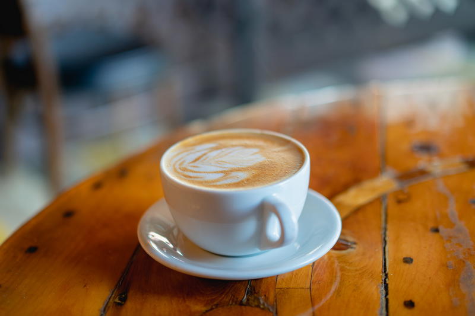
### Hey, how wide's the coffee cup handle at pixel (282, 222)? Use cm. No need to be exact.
The span of the coffee cup handle at pixel (282, 222) from edge to edge is 2 cm.

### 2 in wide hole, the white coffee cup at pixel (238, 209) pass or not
nope

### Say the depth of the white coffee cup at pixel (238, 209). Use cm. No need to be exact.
The estimated depth of the white coffee cup at pixel (238, 209) from the camera is 51 cm.

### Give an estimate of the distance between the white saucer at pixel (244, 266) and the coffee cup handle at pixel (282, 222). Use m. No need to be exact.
Between the white saucer at pixel (244, 266) and the coffee cup handle at pixel (282, 222), the distance is 0.05 m.

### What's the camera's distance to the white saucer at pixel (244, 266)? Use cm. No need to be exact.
Along the camera's viewing axis, the white saucer at pixel (244, 266) is 53 cm out.

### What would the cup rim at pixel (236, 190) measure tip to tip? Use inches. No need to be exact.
In the real world, the longest dimension of the cup rim at pixel (236, 190) is about 4 in.

